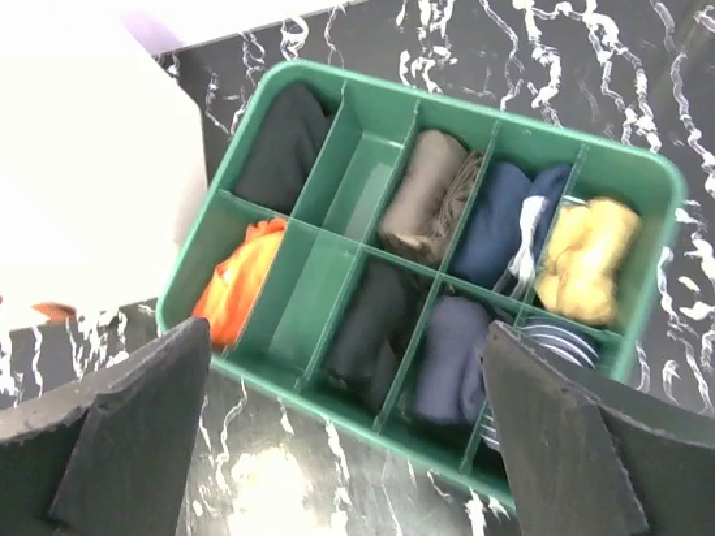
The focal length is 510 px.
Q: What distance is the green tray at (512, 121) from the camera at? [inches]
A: 13.6 in
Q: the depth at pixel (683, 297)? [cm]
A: 37.8 cm
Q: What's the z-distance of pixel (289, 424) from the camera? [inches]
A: 16.4 in
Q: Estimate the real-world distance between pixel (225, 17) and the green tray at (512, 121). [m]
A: 0.311 m
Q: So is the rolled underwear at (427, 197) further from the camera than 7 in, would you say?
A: yes
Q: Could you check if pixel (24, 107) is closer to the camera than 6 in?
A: no
